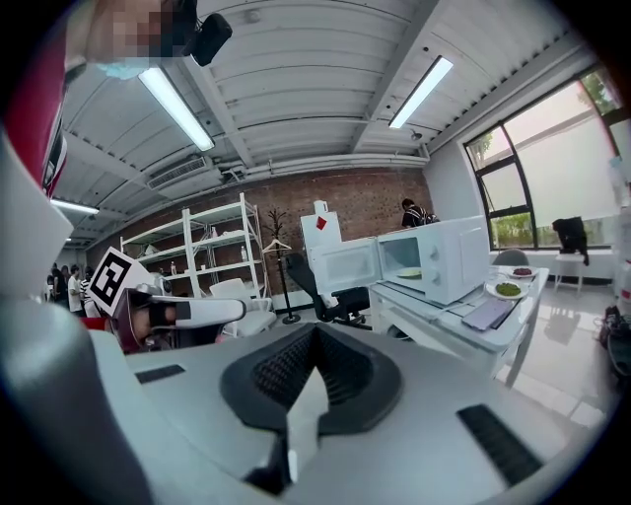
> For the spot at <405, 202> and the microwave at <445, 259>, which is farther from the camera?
The farther one is the spot at <405, 202>.
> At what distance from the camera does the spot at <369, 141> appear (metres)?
The depth is 2.237 m.
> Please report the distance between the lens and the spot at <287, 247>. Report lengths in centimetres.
Its depth is about 199.5 cm.
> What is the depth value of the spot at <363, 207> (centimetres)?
The depth is 254.2 cm.
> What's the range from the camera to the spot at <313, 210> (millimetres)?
That's 2479 mm.
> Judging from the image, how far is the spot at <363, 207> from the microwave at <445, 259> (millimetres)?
roughly 2412 mm
